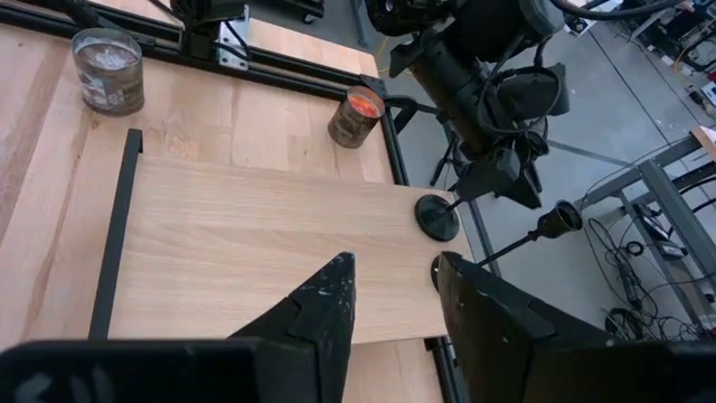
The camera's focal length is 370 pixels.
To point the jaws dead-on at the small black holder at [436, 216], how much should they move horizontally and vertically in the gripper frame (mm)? Right: 90 millimetres / down: 128 millimetres.
